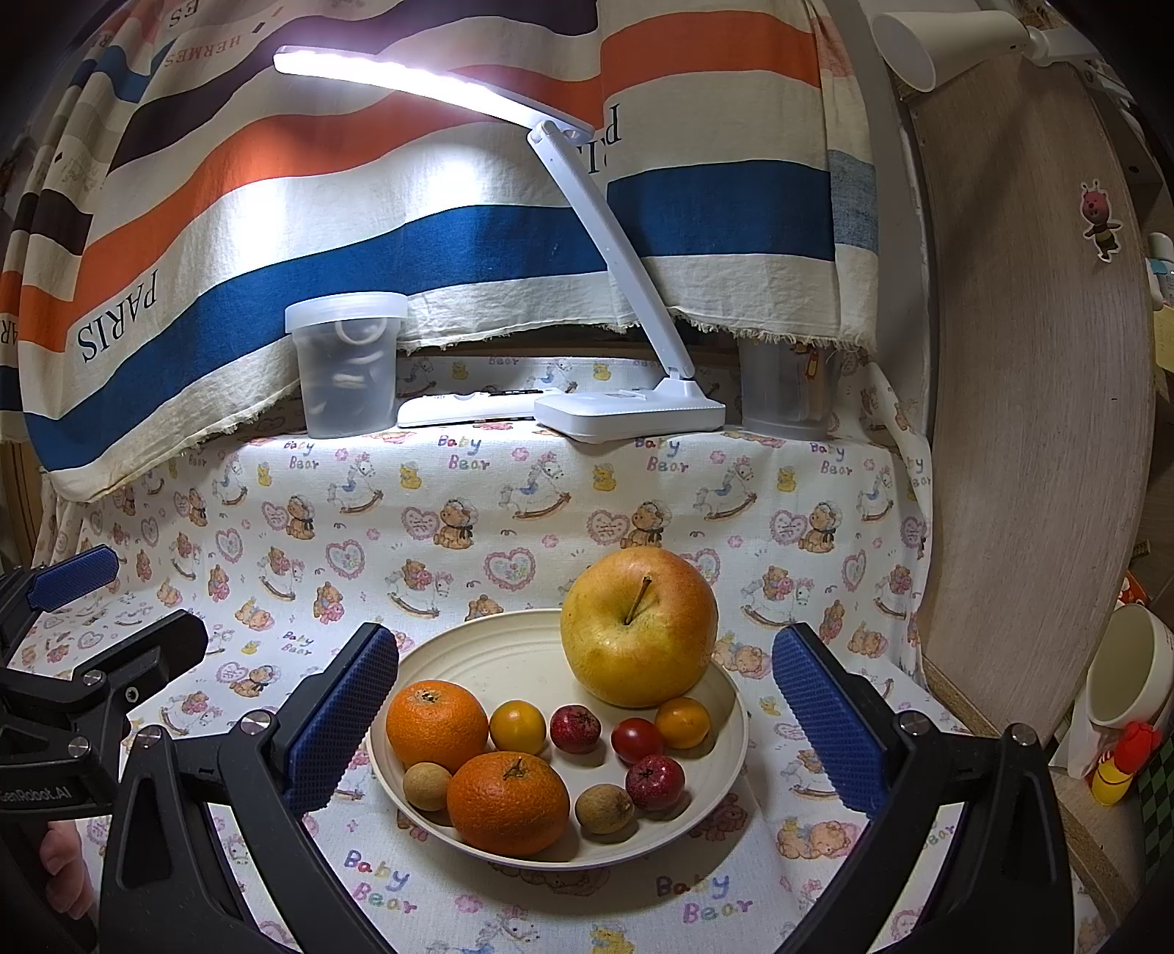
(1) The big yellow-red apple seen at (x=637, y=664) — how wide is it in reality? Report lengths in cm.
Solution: 8.3 cm
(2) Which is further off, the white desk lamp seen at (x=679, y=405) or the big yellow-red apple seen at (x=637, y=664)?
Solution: the white desk lamp
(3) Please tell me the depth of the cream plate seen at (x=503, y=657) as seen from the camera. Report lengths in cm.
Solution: 28.4 cm
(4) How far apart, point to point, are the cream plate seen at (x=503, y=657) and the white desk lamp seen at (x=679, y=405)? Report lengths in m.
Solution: 0.211 m
